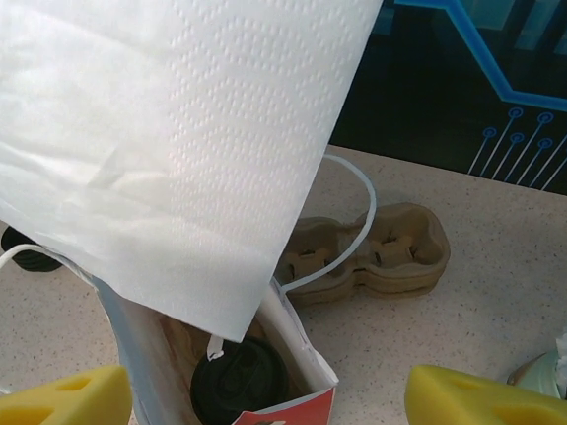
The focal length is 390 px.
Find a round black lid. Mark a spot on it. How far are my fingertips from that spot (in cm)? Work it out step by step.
Where the fingertips would meet: pixel (267, 384), depth: about 9.3 cm
Round black lid: pixel (246, 380), depth: about 33.2 cm
Ahead = object depth - fingertip depth = 33.2 - 9.3 = 23.9 cm
Right of the fingertips: about -1.5 cm
Down from the fingertips: about 8.5 cm
Distance = sqrt(ahead^2 + right^2 + down^2) = sqrt(23.9^2 + (-1.5)^2 + 8.5^2) = 25.4 cm
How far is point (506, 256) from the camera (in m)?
0.55
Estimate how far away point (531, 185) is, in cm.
60.8
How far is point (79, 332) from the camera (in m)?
0.53
